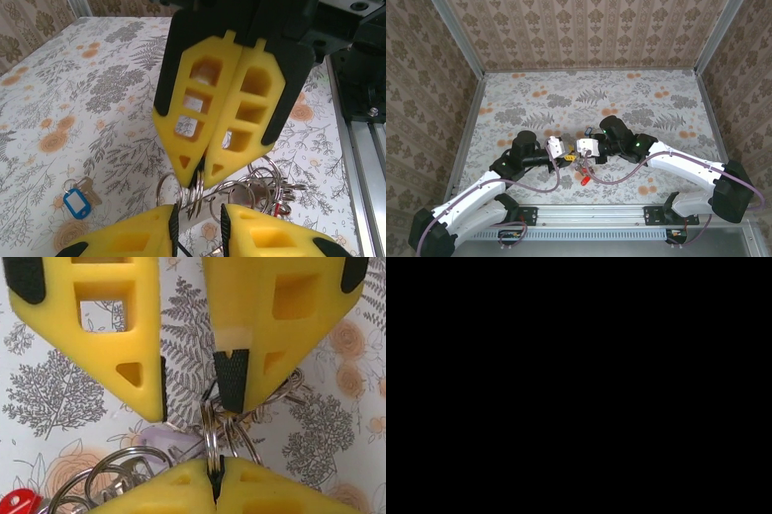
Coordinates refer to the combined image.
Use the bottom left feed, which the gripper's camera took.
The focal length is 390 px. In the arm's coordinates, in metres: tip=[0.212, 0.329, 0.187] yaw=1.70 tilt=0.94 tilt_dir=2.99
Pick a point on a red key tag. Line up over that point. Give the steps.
Red key tag: at (13, 505)
Spot straight below the gripper: (115, 503)
Error right in the picture ≈ -0.058 m
Error up in the picture ≈ -0.002 m
Picture right, in the arm's axes = (cos(yaw), sin(yaw)) = (cos(1.70), sin(1.70)) = (-0.129, 0.992)
Picture up, in the arm's axes = (-sin(yaw), cos(yaw)) = (-0.992, -0.129)
Move = error right * picture right + error up * picture up = -0.058 * (-0.129, 0.992) + (-0.002) * (-0.992, -0.129) = (0.009, -0.057) m
New position = tip + move = (0.212, 0.329) + (0.009, -0.057) = (0.221, 0.272) m
Length of the move = sqrt(0.009^2 + (-0.057)^2) = 0.058 m
Lined up before moving (within 0.02 m)? 0.058 >= 0.02, so no
